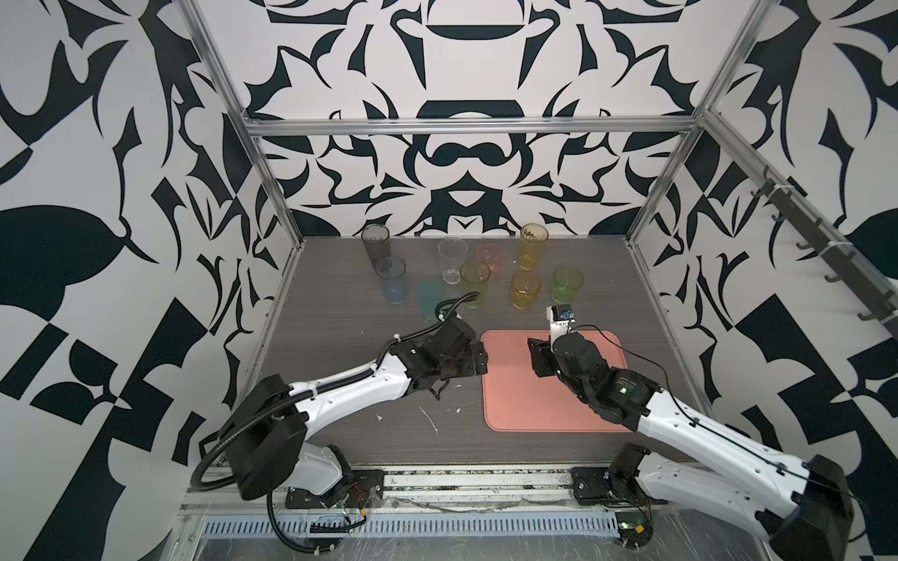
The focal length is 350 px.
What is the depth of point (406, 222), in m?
1.238
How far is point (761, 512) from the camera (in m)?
0.476
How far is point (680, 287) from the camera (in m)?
1.040
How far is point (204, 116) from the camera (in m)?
0.825
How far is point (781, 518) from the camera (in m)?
0.435
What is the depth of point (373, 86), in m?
0.891
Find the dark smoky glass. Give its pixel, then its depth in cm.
(376, 238), 111.7 cm
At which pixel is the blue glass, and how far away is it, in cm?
(393, 275), 95.4 cm
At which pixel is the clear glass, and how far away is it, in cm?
(452, 251), 103.1 cm
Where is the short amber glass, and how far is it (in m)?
(522, 295), 1.085 m
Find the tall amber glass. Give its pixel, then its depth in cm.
(531, 241), 104.6 cm
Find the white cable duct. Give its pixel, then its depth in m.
(493, 523), 0.717 m
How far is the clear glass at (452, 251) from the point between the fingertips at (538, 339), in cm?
36.8
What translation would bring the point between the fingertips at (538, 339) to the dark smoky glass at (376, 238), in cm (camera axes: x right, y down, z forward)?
-43.4, -26.1, 31.3
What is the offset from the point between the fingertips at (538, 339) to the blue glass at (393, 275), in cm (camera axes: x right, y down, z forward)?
-35.3, -14.4, 15.0
